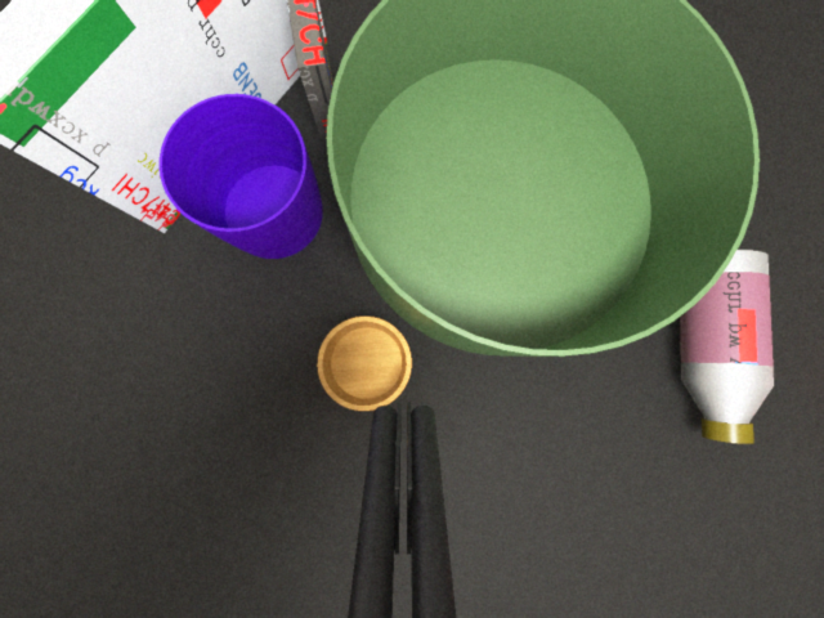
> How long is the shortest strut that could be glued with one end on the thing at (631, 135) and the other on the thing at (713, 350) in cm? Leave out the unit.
1.9
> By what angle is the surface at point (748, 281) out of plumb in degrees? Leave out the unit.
85
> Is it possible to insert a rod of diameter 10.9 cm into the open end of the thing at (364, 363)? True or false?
false
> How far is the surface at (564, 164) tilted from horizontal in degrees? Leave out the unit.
0
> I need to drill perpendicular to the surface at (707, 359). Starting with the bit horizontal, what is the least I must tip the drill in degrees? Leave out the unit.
30
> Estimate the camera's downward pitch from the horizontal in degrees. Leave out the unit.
83
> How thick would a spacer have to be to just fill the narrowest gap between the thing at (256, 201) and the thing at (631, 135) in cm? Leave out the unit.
1.5
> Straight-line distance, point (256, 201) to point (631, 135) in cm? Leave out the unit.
30.7
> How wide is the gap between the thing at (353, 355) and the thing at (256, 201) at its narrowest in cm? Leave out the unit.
6.7
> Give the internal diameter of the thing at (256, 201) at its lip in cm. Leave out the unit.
8.2
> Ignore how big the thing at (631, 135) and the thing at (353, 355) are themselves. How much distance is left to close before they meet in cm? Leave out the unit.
1.1
